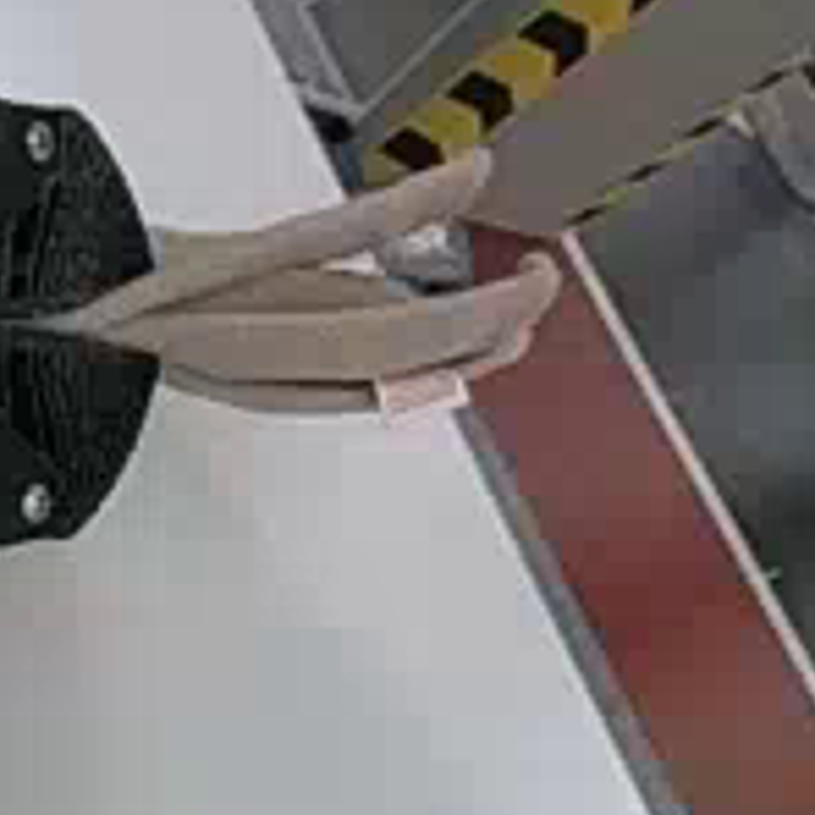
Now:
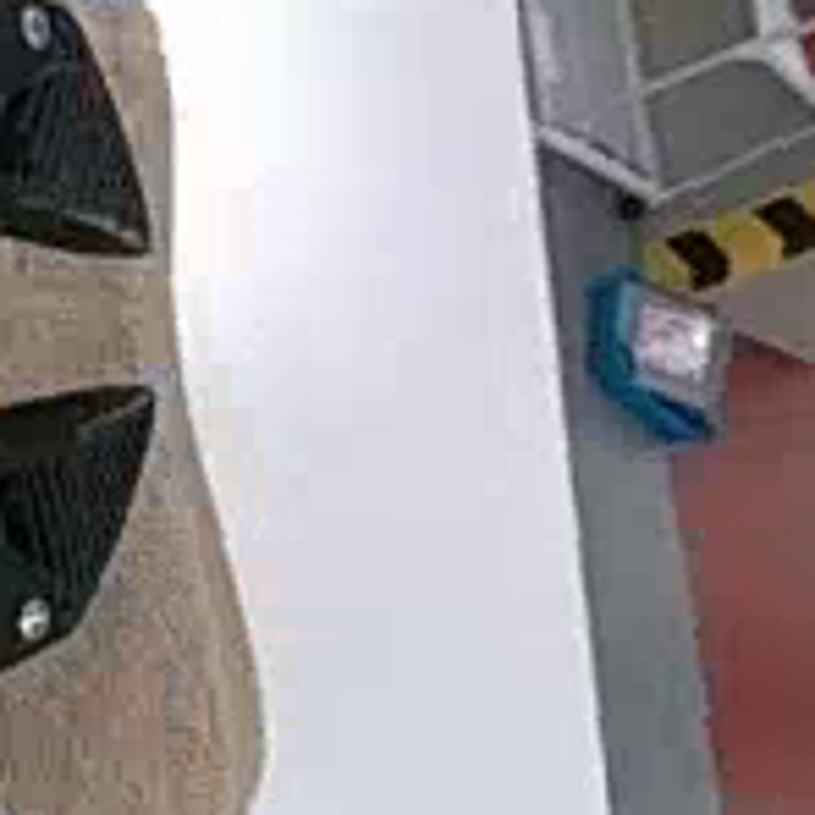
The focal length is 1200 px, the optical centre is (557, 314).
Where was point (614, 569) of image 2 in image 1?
hidden
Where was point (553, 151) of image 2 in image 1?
hidden
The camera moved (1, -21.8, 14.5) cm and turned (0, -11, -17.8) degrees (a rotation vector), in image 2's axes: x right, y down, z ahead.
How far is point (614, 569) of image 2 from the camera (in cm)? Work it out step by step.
Same point in image 1: hidden, so can't triangulate
Depth by eye ≈ 201.5 cm
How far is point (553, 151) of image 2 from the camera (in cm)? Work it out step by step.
Same point in image 1: hidden, so can't triangulate
Depth by eye ≈ 216.1 cm
